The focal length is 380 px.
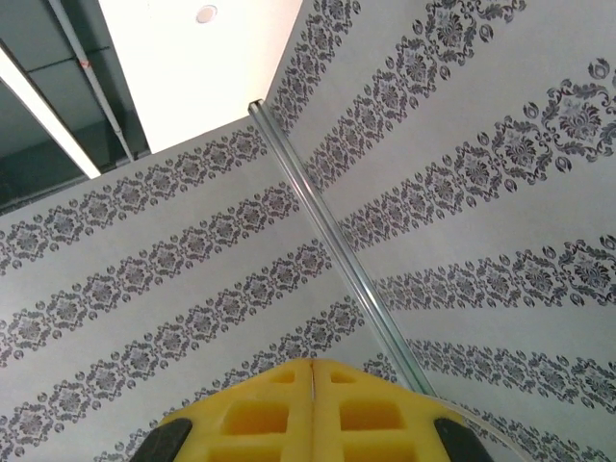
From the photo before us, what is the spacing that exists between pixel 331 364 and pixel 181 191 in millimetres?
689

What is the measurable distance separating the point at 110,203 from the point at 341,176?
0.418m

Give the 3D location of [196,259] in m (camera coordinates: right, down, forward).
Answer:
(-0.208, 0.045, 0.708)

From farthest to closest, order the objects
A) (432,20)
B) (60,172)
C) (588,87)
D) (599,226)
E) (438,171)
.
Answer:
(60,172)
(438,171)
(432,20)
(599,226)
(588,87)

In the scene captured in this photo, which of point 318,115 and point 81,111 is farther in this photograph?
point 81,111

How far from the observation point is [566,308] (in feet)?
1.309

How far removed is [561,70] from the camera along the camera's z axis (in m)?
0.297

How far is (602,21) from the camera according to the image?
0.262 metres

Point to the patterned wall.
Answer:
[481, 144]

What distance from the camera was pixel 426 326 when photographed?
66.5 centimetres

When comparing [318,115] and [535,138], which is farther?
[318,115]

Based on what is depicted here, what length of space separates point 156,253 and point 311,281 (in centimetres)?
29.9

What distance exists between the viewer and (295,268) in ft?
2.489

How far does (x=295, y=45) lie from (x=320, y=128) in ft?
0.443

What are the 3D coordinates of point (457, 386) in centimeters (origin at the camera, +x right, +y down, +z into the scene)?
(26.7, 27.0, 67.2)

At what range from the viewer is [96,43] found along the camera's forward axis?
9.468 feet

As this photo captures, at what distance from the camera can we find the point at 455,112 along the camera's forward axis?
401mm

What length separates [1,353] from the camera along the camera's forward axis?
599 millimetres
